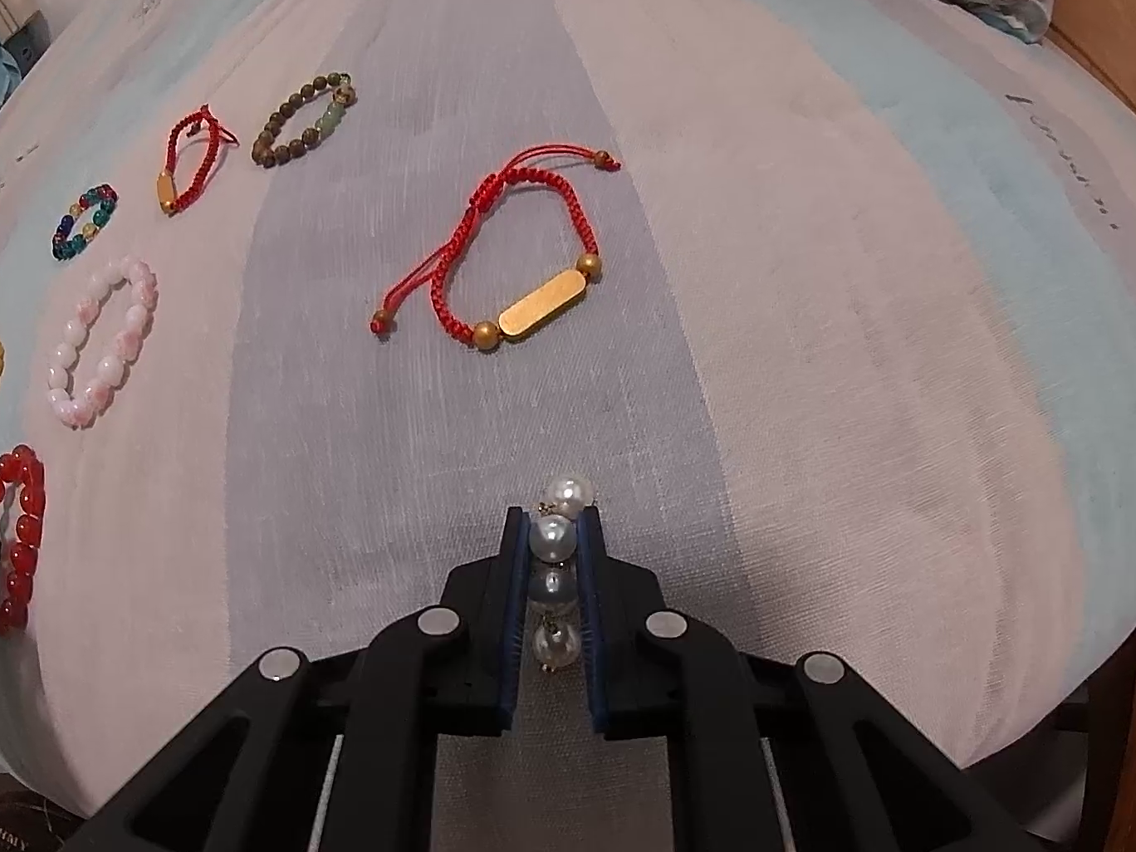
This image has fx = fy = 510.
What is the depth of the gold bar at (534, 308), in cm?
15.6
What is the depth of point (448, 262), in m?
0.157
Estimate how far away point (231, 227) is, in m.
0.175
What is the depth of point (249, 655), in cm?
11.1
